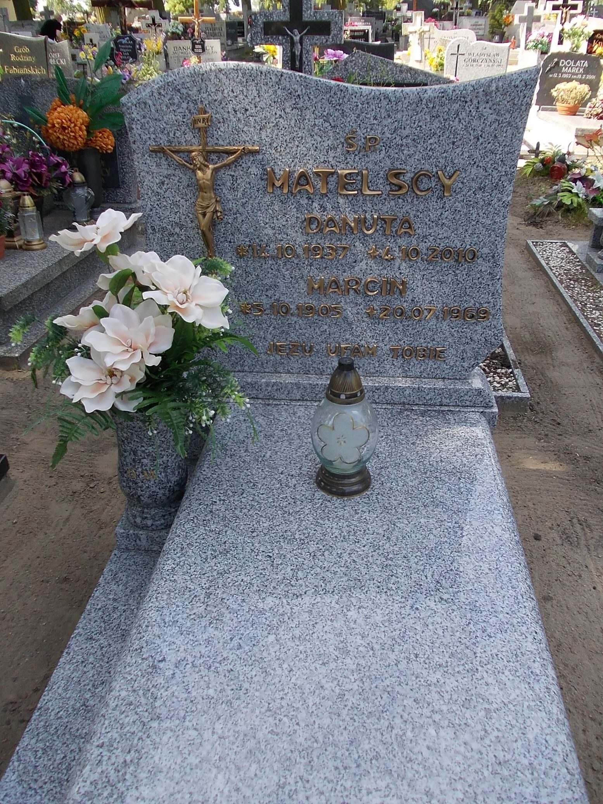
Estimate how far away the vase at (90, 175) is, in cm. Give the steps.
Opposite edges: (88, 147), (93, 209)
Actual size ≈ 37.9 cm
Size in pixels = sqrt((93 - 88)^2 + (209 - 147)^2) = 62 px
Focal length ≈ 650 px
Depth = focal length * actual size / size in pixels = 650 * 37.9 / 62 = 397.3 cm
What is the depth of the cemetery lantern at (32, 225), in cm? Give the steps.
Opposite edges: (26, 193), (34, 250)
Actual size ≈ 29.4 cm
Size in pixels = sqrt((34 - 26)^2 + (250 - 193)^2) = 58 px
Depth = focal length * actual size / size in pixels = 650 * 29.4 / 58 = 329.5 cm
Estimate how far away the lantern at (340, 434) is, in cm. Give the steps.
Opposite edges: (344, 356), (344, 496)
Actual size ≈ 28.3 cm
Size in pixels = 496 - 356 = 140 px
Depth = focal length * actual size / size in pixels = 650 * 28.3 / 140 = 131.4 cm
